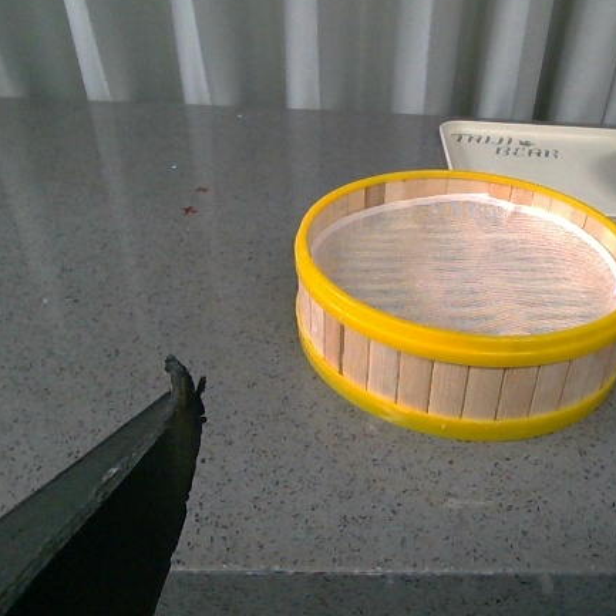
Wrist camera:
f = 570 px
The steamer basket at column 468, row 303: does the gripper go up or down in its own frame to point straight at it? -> down
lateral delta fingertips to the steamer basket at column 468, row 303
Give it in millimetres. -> 47 millimetres right
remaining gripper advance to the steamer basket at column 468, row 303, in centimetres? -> 23.3 centimetres
